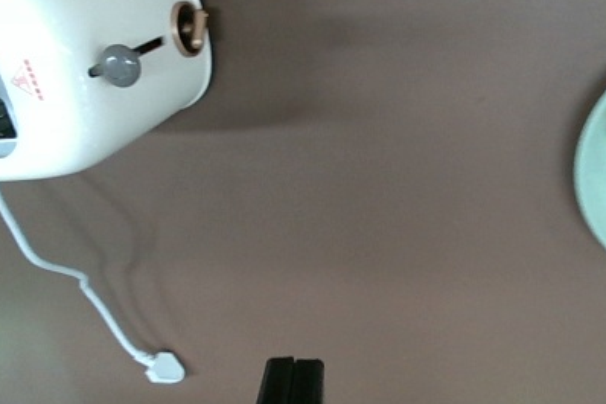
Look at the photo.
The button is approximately 2 cm in width.
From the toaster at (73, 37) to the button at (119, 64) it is 3 cm.
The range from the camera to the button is 33 cm.
